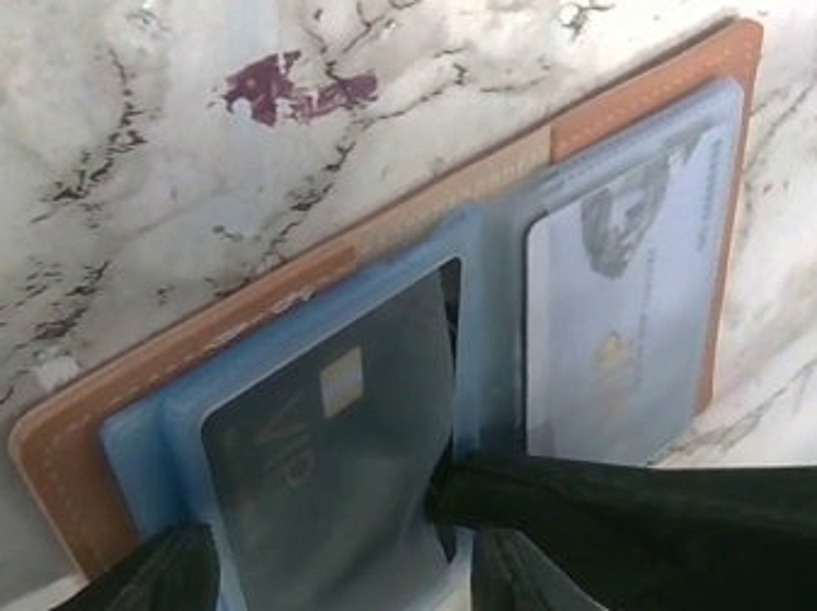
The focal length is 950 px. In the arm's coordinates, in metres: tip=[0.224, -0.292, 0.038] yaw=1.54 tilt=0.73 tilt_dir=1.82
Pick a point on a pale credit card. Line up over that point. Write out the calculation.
Pale credit card: pixel (626, 258)
Spot straight below the gripper: (275, 491)
Offset right in the image ≈ 0.091 m
Offset up in the image ≈ 0.012 m
Image right, in the arm's axes = (cos(yaw), sin(yaw)) = (cos(1.54), sin(1.54)) = (0.031, 1.000)
Image up, in the arm's axes = (-sin(yaw), cos(yaw)) = (-1.000, 0.031)
Move = offset right × image right + offset up × image up = 0.091 × (0.031, 1.000) + 0.012 × (-1.000, 0.031) = (-0.009, 0.091) m
New position = tip + move = (0.224, -0.292) + (-0.009, 0.091) = (0.215, -0.201) m
Length of the move = √((-0.009)² + 0.091²) = 0.091 m
Already lined up (within 0.02 m)? 0.091 ≥ 0.02, so no
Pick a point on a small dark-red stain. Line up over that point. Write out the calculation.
Small dark-red stain: pixel (265, 83)
Spot straight below the gripper: (275, 491)
Offset right in the image ≈ 0.008 m
Offset up in the image ≈ 0.065 m
Image right, in the arm's axes = (cos(yaw), sin(yaw)) = (cos(1.54), sin(1.54)) = (0.031, 1.000)
Image up, in the arm's axes = (-sin(yaw), cos(yaw)) = (-1.000, 0.031)
Move = offset right × image right + offset up × image up = 0.008 × (0.031, 1.000) + 0.065 × (-1.000, 0.031) = (-0.065, 0.010) m
New position = tip + move = (0.224, -0.292) + (-0.065, 0.010) = (0.159, -0.282) m
Length of the move = √((-0.065)² + 0.010²) = 0.066 m
Already lined up (within 0.02 m)? 0.066 ≥ 0.02, so no
